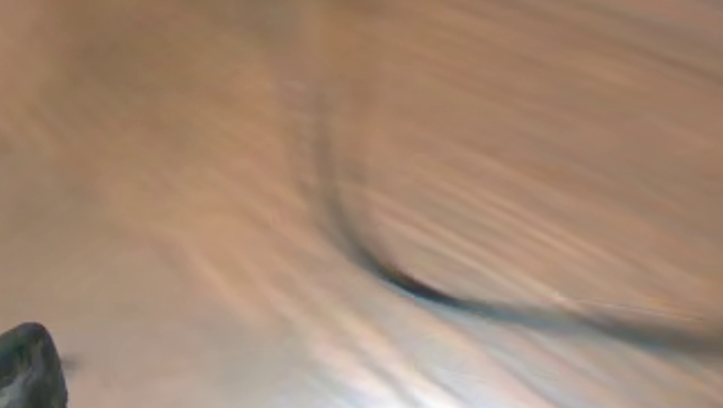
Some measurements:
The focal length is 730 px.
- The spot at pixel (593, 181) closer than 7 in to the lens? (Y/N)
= N
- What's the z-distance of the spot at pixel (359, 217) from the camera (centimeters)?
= 36.8
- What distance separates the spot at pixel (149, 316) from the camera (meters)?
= 0.426
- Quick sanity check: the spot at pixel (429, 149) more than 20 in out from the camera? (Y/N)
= N
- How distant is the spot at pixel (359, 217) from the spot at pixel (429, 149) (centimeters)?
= 4.9
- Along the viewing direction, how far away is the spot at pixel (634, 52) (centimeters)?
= 31.0
